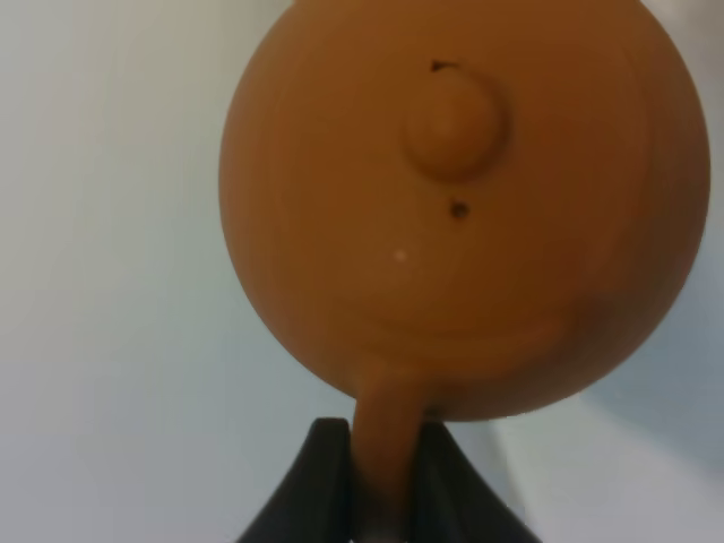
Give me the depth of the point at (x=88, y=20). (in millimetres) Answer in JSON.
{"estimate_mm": 254}

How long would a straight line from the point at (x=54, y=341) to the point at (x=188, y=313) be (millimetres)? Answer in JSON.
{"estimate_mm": 52}

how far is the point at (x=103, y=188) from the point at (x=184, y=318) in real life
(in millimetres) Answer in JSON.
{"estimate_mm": 59}

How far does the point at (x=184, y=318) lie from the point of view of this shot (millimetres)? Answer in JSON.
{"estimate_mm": 279}

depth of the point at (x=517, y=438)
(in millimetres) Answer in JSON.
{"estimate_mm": 293}

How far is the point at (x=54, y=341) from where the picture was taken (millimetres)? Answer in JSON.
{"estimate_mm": 272}

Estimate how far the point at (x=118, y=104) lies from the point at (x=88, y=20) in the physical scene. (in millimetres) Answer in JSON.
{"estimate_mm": 31}

